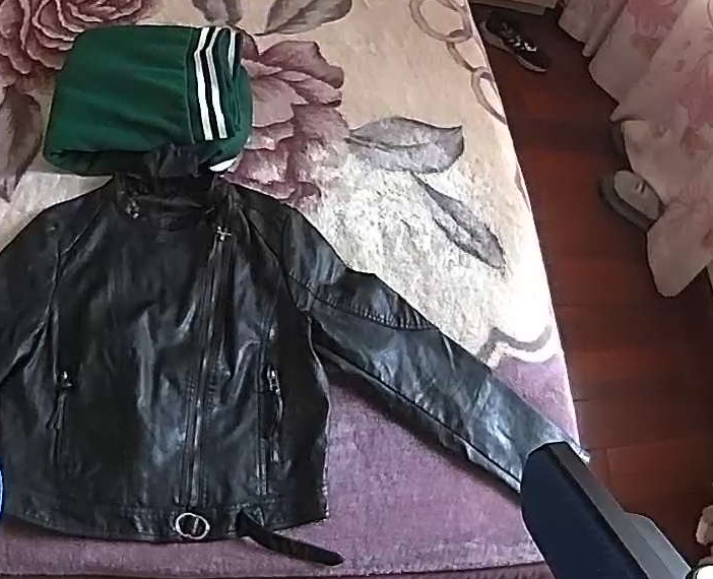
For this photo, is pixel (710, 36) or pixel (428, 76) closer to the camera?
Pixel (428, 76)
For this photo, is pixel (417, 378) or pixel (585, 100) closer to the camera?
Pixel (417, 378)
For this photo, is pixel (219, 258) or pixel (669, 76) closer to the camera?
Pixel (219, 258)
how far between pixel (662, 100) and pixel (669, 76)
About 0.08 metres
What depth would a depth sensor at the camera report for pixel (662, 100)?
About 1.68 metres
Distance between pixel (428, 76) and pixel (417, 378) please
About 0.61 metres
